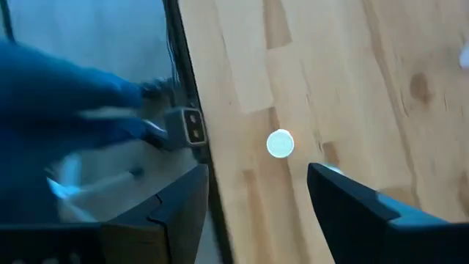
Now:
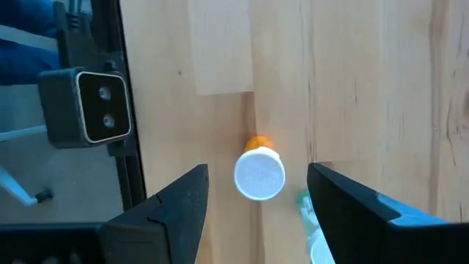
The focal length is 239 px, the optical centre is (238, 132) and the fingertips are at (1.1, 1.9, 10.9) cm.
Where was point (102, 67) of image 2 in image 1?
[188, 106]
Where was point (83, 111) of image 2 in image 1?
[186, 128]
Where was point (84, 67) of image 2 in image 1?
[182, 106]
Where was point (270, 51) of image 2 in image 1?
[281, 82]
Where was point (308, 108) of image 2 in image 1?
[310, 109]
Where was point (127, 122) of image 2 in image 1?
[203, 135]
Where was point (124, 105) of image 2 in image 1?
[201, 125]
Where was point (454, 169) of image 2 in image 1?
[418, 135]
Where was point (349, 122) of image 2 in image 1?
[338, 114]
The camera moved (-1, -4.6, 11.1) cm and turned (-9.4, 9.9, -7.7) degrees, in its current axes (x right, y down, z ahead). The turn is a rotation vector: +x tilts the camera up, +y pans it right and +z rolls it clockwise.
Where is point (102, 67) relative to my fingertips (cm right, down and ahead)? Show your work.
Match in image 1: (188, 106)
Lens distortion: small
Without the rotation = (188, 106) rotated by (9.4, -9.9, 7.7) degrees = (147, 53)
Shift in x = 147 - 102 = 45 px
Pixels from centre = 147 - 238 = -91 px
Depth = (focal length · move right - pixels from centre · move ahead) / shift = (239 · (-1) - (-91) · 11.1) / 45 = (-239 - (-1010.1)) / 45 = 771.1 / 45 = 17.1 cm
Right of the camera = (x - centre x) · depth / focal length = (102 - 238) · 17.1 / 239 = -9.7 cm
Down from the camera = (y - centre y) · depth / focal length = (67 - 132) · 17.1 / 239 = -4.7 cm
Offset = (right, down, depth) - fingertips = (-9.7, -4.7, 17.1) - (1.1, 1.9, 10.9) = (-10.8, -6.6, 6.2) cm
Between the fingers? no
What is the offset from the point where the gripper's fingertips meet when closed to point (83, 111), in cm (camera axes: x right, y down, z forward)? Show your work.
Match in image 1: (186, 128)
Lens distortion: small
Without the rotation = (186, 128) rotated by (9.4, -9.9, 7.7) degrees = (143, 77)
Shift in x = 143 - 83 = 60 px
Pixels from centre = 143 - 238 = -95 px
Depth = (focal length · move right - pixels from centre · move ahead) / shift = (239 · (-1) - (-95) · 11.1) / 60 = (-239 - (-1054.5)) / 60 = 815.5 / 60 = 13.6 cm
Right of the camera = (x - centre x) · depth / focal length = (83 - 238) · 13.6 / 239 = -8.8 cm
Down from the camera = (y - centre y) · depth / focal length = (111 - 132) · 13.6 / 239 = -1.2 cm
Offset = (right, down, depth) - fingertips = (-8.8, -1.2, 13.6) - (1.1, 1.9, 10.9) = (-9.9, -3.1, 2.7) cm
Between the fingers? no
